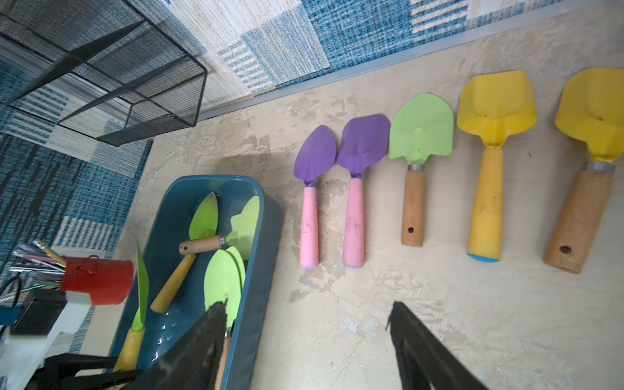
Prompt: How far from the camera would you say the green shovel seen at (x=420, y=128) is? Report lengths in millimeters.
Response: 272 mm

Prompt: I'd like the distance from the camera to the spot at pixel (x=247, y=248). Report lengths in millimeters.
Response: 352 mm

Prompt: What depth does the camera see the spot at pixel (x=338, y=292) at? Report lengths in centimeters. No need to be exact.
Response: 27 cm

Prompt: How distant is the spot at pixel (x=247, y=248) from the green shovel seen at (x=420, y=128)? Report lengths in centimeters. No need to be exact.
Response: 30 cm

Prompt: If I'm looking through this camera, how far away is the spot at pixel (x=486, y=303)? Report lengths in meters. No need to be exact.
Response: 0.21 m

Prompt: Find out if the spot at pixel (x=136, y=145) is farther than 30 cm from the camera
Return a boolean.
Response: true

